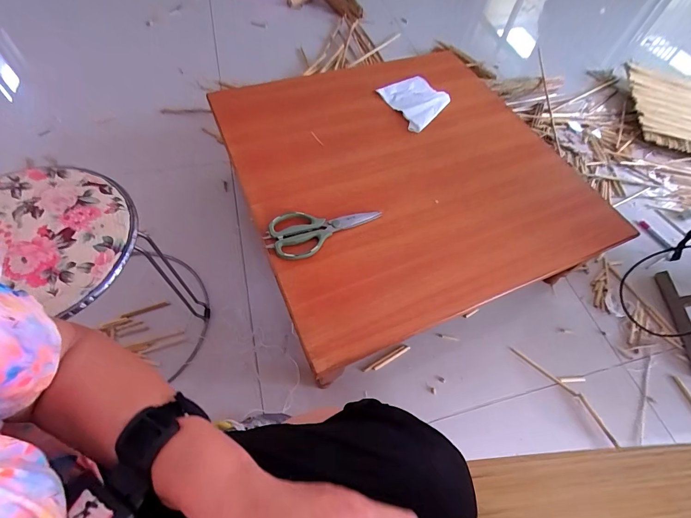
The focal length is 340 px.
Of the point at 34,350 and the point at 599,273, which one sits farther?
the point at 599,273

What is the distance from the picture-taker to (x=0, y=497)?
181mm

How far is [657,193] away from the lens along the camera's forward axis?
110.1 centimetres

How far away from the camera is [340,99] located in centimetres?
85.0

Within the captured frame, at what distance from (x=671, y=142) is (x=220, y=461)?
1.648 m

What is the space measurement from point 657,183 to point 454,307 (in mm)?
1078

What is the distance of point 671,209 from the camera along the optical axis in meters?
1.065

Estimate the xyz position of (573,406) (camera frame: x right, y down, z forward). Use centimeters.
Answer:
(47.6, 30.7, 71.4)

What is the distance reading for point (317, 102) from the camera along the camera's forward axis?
80.5 cm

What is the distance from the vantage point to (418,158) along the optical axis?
77.5 centimetres

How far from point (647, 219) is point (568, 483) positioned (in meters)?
0.977

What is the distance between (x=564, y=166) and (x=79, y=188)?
0.941m

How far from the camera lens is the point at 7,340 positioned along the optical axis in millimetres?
230

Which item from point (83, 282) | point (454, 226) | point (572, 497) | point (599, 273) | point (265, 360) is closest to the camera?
point (572, 497)

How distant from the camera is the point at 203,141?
1095 mm

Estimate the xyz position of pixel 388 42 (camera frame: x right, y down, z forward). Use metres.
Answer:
(0.208, -1.057, 1.666)

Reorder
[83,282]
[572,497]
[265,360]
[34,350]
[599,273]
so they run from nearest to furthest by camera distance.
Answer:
1. [34,350]
2. [572,497]
3. [83,282]
4. [265,360]
5. [599,273]

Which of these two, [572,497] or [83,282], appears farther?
[83,282]

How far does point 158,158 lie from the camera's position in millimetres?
1134

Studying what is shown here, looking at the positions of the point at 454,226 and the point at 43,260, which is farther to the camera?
the point at 454,226

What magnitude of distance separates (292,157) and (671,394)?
3.224 ft

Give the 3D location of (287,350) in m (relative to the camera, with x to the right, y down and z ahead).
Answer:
(-0.126, 0.200, 0.745)

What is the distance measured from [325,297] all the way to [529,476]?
0.382 meters
